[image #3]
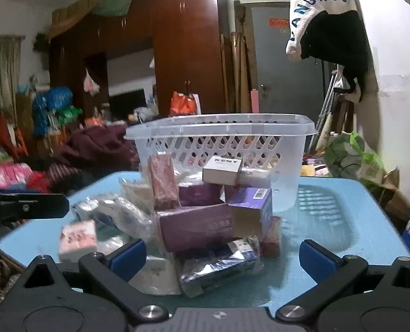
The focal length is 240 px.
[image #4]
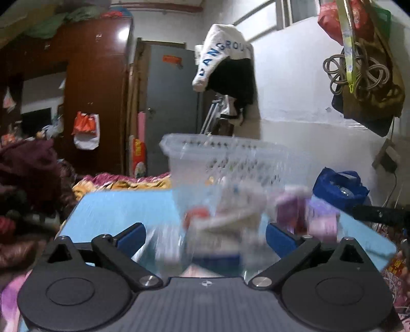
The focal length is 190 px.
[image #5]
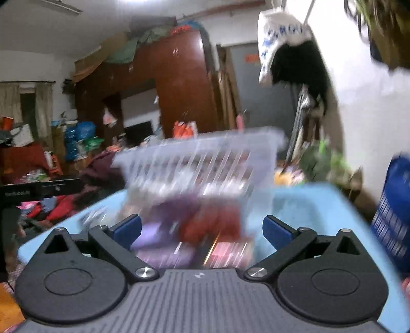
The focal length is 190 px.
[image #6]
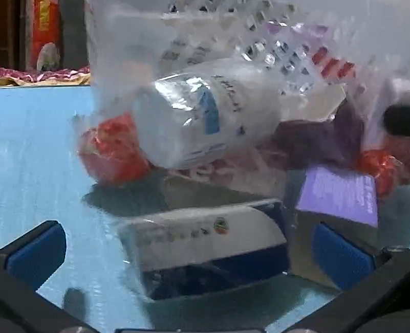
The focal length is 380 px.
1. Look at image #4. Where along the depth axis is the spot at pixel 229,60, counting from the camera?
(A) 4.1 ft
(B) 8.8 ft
A
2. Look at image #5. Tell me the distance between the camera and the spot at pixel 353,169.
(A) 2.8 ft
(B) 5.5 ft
A
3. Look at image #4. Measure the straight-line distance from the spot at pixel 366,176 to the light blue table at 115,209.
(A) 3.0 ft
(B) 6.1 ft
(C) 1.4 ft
A
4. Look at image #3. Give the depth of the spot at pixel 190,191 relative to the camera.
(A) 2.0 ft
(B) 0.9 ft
B
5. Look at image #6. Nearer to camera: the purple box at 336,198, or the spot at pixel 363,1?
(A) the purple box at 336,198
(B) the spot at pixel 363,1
A
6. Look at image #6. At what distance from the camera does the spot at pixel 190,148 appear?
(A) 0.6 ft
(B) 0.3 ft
A
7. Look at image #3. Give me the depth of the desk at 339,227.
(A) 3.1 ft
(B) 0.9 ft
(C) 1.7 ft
B
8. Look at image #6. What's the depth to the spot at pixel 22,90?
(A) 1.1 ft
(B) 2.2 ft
A
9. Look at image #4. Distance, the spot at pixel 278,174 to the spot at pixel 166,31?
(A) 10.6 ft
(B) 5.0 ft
A
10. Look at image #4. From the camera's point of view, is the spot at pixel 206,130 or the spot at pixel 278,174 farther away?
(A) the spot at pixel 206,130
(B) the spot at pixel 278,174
A
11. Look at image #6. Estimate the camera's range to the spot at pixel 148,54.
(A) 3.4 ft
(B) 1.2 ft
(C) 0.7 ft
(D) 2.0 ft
C
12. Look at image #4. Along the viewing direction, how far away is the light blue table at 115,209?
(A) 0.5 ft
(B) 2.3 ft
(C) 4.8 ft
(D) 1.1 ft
D
